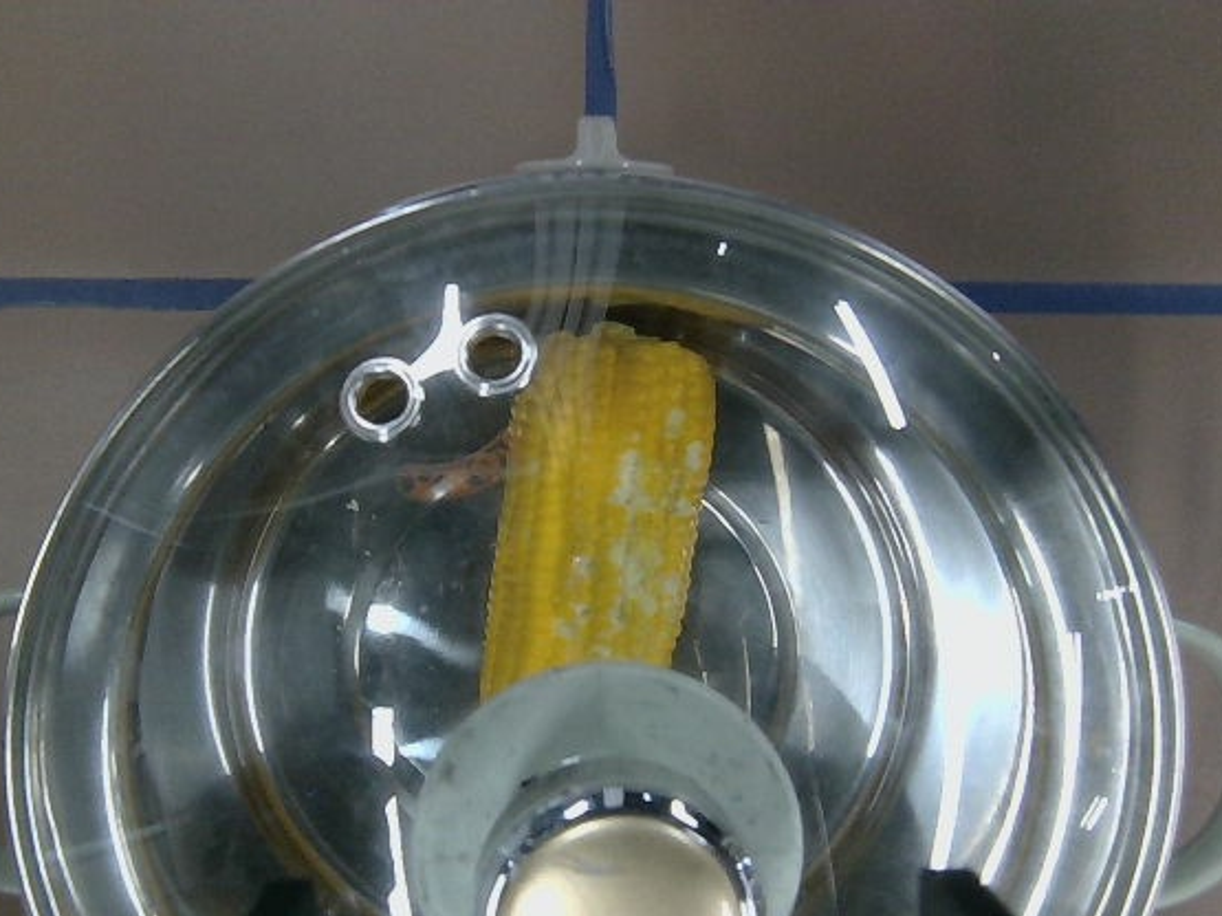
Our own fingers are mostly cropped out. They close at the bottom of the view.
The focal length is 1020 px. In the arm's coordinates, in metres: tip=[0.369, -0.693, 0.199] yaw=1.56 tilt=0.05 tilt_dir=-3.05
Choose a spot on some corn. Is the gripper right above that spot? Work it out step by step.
Corn: at (615, 417)
Where the gripper would land: (610, 897)
Offset right in the image ≈ 0.008 m
Offset up in the image ≈ 0.079 m
Image right, in the arm's axes = (cos(yaw), sin(yaw)) = (cos(1.56), sin(1.56)) = (0.011, 1.000)
Image up, in the arm's axes = (-sin(yaw), cos(yaw)) = (-1.000, 0.011)
Move = offset right · image right + offset up · image up = 0.008 · (0.011, 1.000) + 0.079 · (-1.000, 0.011) = (-0.079, 0.009) m
Goal = tip + move = (0.369, -0.693) + (-0.079, 0.009) = (0.290, -0.684) m
Length of the move = √((-0.079)² + 0.009²) = 0.080 m
Lined up (within 0.02 m)? 0.080 ≥ 0.02, so no
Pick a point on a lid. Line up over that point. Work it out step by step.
Lid: at (879, 560)
Where the gripper would land: (610, 897)
Offset right in the image ≈ 0.084 m
Offset up in the image ≈ 0.040 m
Image right, in the arm's axes = (cos(yaw), sin(yaw)) = (cos(1.56), sin(1.56)) = (0.011, 1.000)
Image up, in the arm's axes = (-sin(yaw), cos(yaw)) = (-1.000, 0.011)
Move = offset right · image right + offset up · image up = 0.084 · (0.011, 1.000) + 0.040 · (-1.000, 0.011) = (-0.039, 0.084) m
Goal = tip + move = (0.369, -0.693) + (-0.039, 0.084) = (0.330, -0.609) m
Length of the move = √((-0.039)² + 0.084²) = 0.093 m
Lined up to begin with (within 0.02 m)? 0.093 ≥ 0.02, so no
